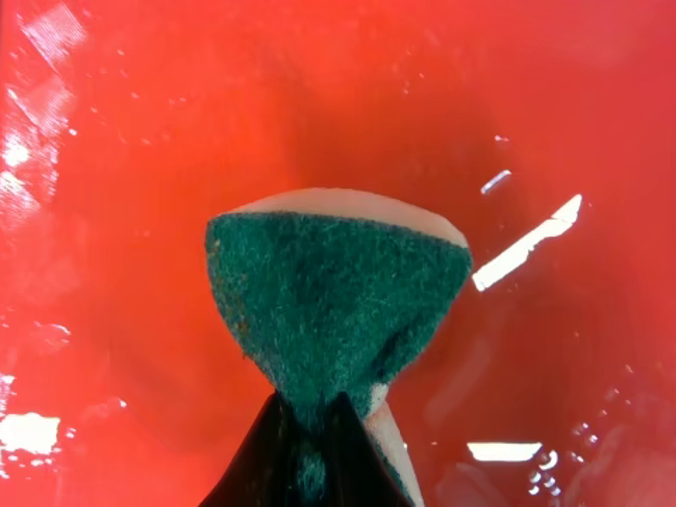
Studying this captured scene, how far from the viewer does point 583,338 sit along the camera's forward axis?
18.5 cm

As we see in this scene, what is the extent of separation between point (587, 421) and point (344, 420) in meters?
0.164

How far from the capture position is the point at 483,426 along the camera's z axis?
180 mm

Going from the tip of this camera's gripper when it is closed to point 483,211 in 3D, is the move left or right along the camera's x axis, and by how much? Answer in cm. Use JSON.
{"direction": "right", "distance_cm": 5.7}

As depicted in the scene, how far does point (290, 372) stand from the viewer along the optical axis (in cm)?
8.1

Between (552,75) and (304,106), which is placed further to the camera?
(552,75)

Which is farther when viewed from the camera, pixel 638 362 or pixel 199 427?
pixel 638 362

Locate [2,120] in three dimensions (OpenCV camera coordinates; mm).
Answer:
(-87, -35, 113)

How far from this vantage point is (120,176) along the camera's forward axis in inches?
4.89

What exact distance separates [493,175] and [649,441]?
0.149 meters

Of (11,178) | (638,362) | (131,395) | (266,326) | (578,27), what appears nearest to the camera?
(266,326)

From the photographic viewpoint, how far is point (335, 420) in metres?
0.080

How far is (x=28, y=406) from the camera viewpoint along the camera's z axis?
0.129m

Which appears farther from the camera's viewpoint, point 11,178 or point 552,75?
point 552,75

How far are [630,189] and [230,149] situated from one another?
0.494ft

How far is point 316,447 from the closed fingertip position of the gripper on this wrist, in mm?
16

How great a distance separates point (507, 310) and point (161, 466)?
0.132 m

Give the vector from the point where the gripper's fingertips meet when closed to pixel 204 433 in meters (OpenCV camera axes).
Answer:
(-0.037, 0.025, 0.052)

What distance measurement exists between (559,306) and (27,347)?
181 millimetres

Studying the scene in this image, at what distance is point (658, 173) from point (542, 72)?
2.64 inches

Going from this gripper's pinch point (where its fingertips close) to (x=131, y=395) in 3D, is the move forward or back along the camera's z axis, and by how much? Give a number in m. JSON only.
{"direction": "forward", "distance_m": 0.042}

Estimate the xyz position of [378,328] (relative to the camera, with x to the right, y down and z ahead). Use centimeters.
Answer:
(0.7, 1.4, 8.5)

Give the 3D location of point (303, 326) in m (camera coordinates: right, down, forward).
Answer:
(-0.006, 0.013, 0.082)

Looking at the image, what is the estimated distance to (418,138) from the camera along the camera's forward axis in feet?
0.490

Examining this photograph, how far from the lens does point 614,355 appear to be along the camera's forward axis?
193mm

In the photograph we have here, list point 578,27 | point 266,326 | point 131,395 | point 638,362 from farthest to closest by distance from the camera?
point 638,362 → point 578,27 → point 131,395 → point 266,326

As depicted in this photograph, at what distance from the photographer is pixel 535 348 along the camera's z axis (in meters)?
0.179
